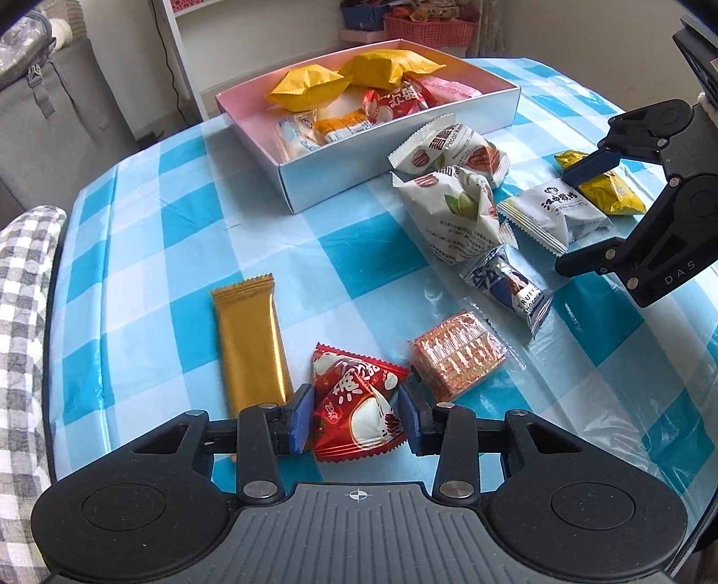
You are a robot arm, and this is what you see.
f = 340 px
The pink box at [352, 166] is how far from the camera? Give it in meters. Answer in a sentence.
The estimated depth of the pink box at [352, 166] from the camera is 0.230 metres.
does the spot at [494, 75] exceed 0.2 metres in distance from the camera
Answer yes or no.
yes
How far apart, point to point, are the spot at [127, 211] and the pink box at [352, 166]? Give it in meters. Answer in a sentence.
Measured point to point, the spot at [127, 211] and the pink box at [352, 166] are 0.222 metres apart.
